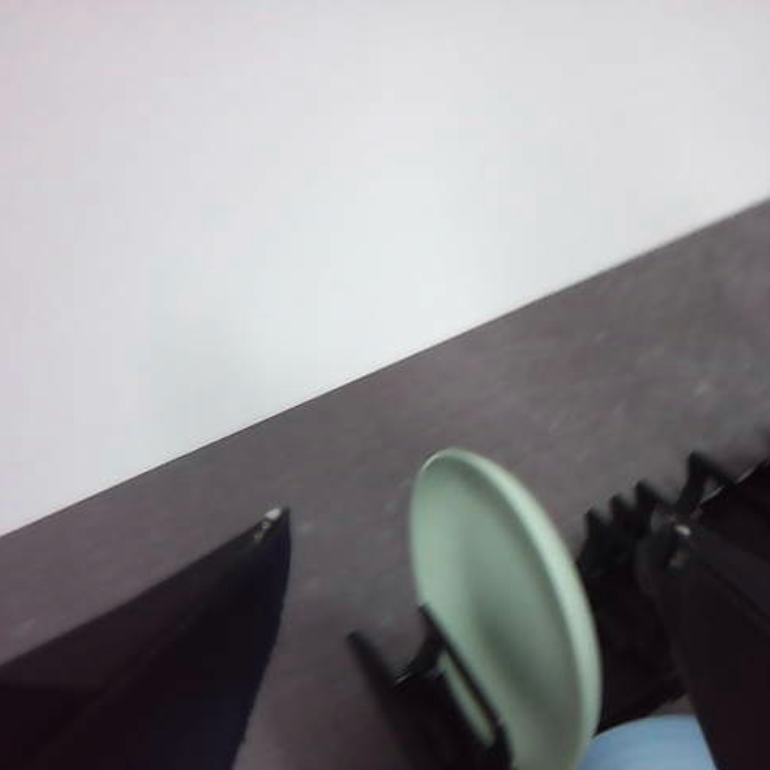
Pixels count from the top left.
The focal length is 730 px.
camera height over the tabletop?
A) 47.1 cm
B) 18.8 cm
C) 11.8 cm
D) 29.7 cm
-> A
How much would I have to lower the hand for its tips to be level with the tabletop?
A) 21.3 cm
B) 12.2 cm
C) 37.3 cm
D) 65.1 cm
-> C
